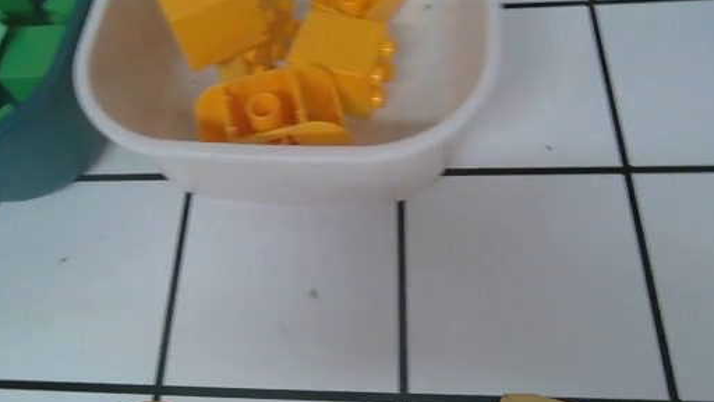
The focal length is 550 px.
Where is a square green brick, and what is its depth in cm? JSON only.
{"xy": [29, 52], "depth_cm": 26.3}
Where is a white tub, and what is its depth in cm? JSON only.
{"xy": [137, 87], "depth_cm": 25.2}
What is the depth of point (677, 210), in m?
0.233
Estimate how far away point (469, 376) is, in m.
0.214
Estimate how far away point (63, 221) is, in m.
0.263
